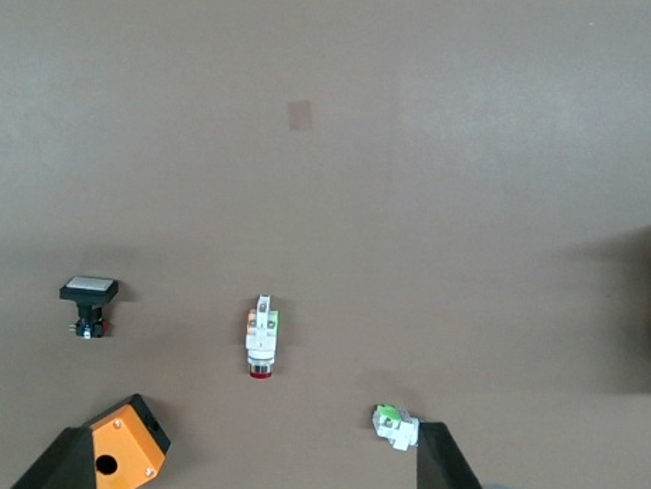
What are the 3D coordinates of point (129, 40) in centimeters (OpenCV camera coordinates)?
(-19.8, -20.6, 53.5)

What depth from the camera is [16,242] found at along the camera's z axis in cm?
55.7

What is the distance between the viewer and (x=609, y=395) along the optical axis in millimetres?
615

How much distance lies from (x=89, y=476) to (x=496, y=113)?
20.57 inches

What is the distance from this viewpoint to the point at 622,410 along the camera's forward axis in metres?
0.62

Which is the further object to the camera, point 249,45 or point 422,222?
point 422,222

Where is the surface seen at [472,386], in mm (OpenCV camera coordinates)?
(158, 154, 606)

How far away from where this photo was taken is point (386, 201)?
0.57m

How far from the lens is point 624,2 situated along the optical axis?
559mm

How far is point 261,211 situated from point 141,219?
12.6cm

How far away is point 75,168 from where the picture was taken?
55.0cm

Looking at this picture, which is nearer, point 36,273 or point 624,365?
point 36,273

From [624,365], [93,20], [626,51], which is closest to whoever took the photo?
[93,20]

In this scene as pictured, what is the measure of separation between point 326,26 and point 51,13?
0.912 ft

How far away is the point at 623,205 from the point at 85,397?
610 millimetres

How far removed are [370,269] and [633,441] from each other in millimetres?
351

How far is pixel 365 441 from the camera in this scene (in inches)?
23.93

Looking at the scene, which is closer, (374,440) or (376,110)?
(376,110)

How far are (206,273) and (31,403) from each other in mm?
243

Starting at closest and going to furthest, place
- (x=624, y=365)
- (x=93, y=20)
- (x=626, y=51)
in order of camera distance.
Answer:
1. (x=93, y=20)
2. (x=626, y=51)
3. (x=624, y=365)

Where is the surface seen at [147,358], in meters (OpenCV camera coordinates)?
(-0.192, 0.122, 0.582)

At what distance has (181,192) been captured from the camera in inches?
22.04

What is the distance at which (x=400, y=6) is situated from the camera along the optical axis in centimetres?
54.6
